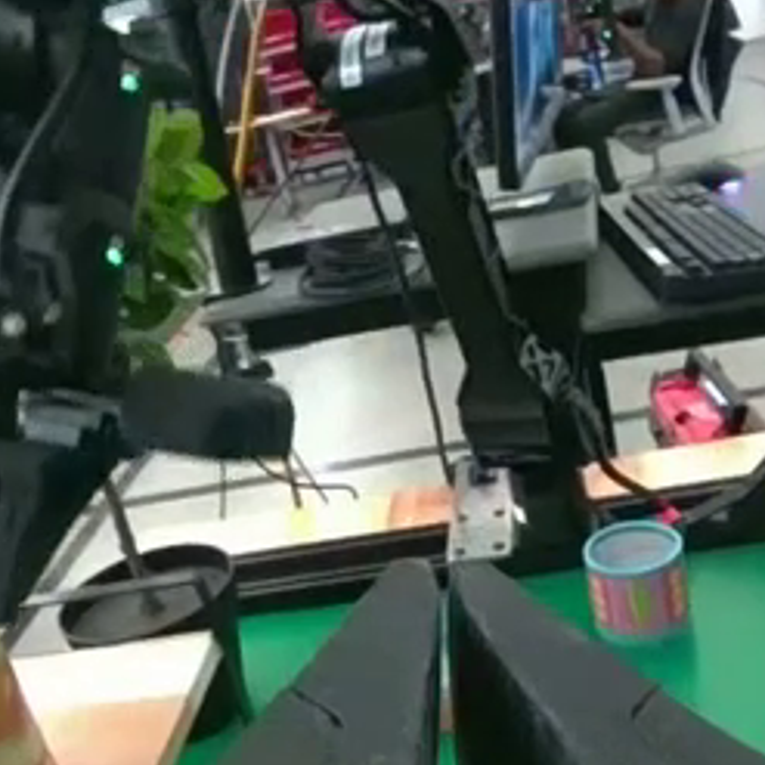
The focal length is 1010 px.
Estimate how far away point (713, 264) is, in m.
1.05
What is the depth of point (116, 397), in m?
0.33
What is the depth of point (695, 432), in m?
1.96
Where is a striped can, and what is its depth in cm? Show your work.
Position in the image: (633, 552)
Edges: (630, 521), (642, 641)
Apparent size = √((642 − 630)² + (641 − 521)²) = 121 px
Real size ≈ 8.0 cm
Distance = focal length × real size / apparent size = 1010 × 8.0 / 121 = 66.8 cm
